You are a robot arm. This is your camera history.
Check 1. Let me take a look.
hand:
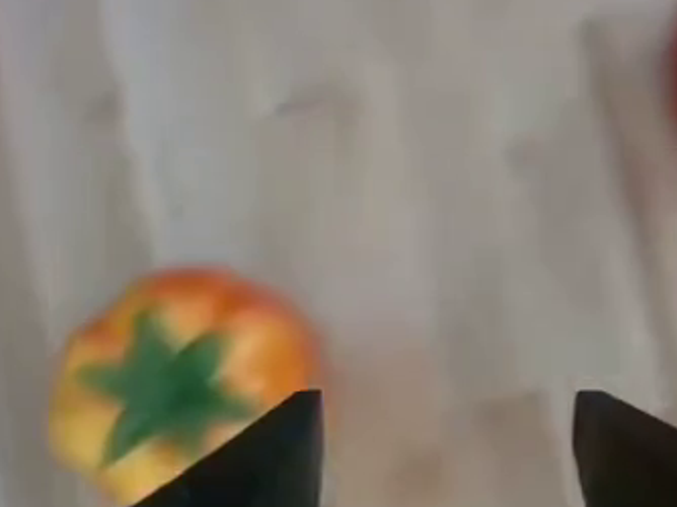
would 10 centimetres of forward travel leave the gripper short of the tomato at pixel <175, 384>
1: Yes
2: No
2

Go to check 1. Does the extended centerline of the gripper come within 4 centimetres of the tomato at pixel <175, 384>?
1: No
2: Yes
1

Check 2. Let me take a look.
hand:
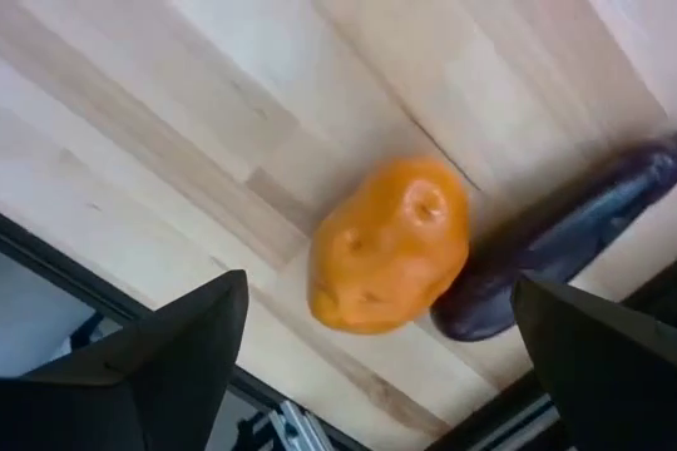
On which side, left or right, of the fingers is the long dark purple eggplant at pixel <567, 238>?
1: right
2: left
1

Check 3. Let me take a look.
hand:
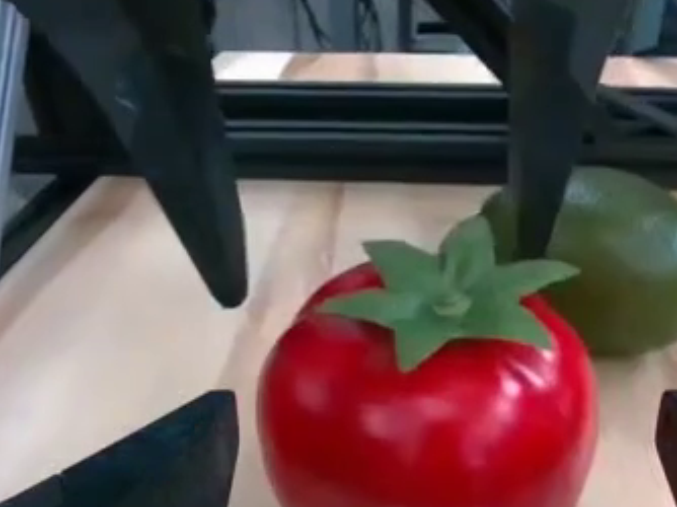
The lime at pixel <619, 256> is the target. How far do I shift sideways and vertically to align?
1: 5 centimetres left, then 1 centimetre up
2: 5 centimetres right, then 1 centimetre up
2

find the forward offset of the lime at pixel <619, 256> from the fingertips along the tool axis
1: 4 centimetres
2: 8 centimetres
2

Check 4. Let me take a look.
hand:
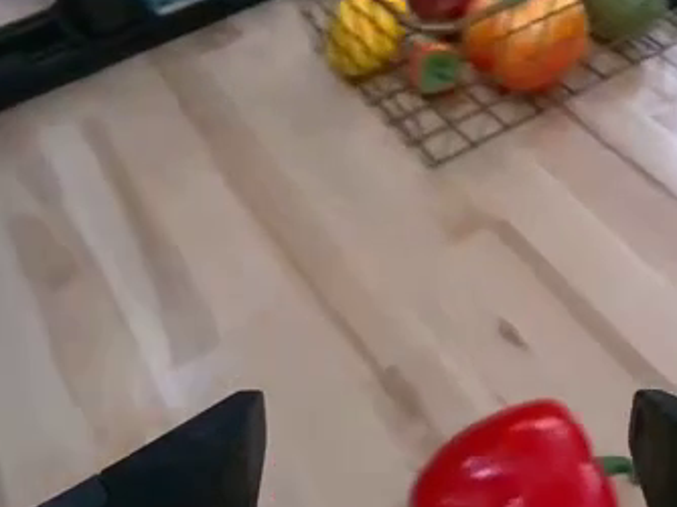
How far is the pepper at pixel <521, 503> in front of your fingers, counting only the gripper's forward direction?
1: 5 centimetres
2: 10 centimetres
2

